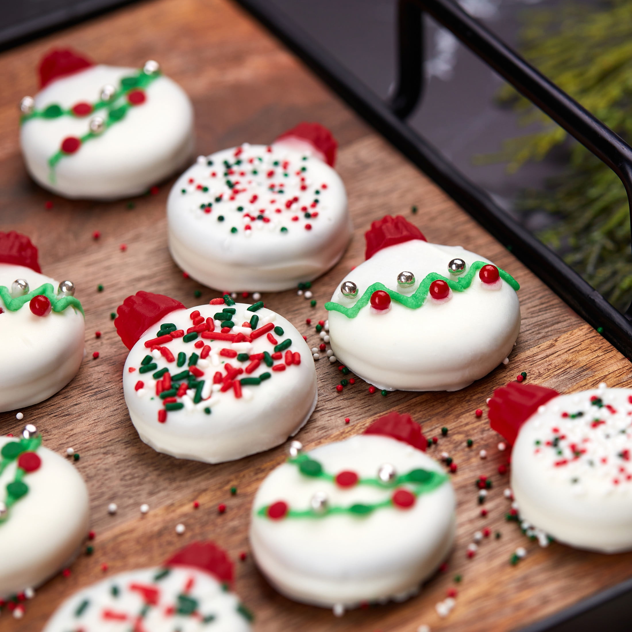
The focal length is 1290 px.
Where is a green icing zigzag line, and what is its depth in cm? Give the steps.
Pixel: (419, 291)
Opposite edges: (325, 308), (507, 272)
Apparent size = sqrt((507 - 325)^2 + (308 - 272)^2) = 186 px
True size ≈ 4.9 cm
Distance = focal length * true size / apparent size = 1290 * 4.9 / 186 = 34.0 cm
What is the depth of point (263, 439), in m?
0.33
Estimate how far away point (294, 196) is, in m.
0.38
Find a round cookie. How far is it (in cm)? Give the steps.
Pixel: (354, 519)
Opposite edges: (258, 564), (445, 475)
Apparent size = sqrt((445 - 258)^2 + (564 - 475)^2) = 207 px
True size ≈ 4.8 cm
Distance = focal length * true size / apparent size = 1290 * 4.8 / 207 = 29.9 cm
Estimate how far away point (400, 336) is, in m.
0.34
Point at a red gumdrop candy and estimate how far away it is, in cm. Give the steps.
Pixel: (516, 407)
Opposite edges: (491, 426), (543, 386)
Apparent size = sqrt((543 - 491)^2 + (426 - 386)^2) = 66 px
True size ≈ 1.6 cm
Distance = focal length * true size / apparent size = 1290 * 1.6 / 66 = 31.3 cm
